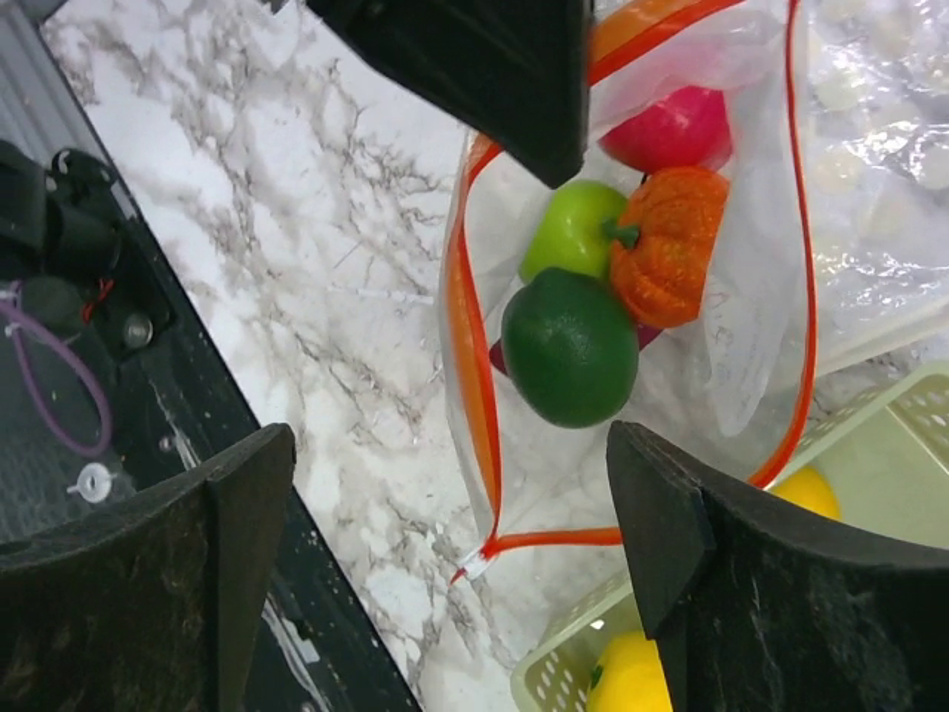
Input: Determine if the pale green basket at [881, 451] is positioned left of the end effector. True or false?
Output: False.
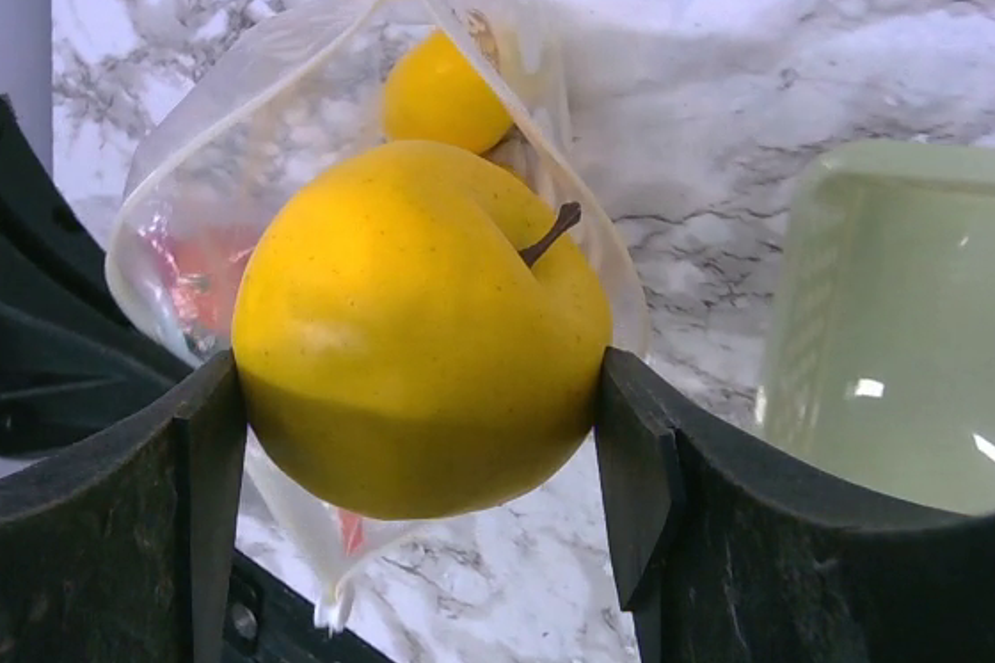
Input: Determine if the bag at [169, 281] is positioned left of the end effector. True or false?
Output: True.
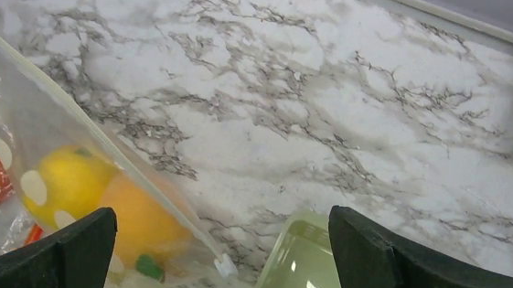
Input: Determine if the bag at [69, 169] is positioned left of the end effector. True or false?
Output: True.
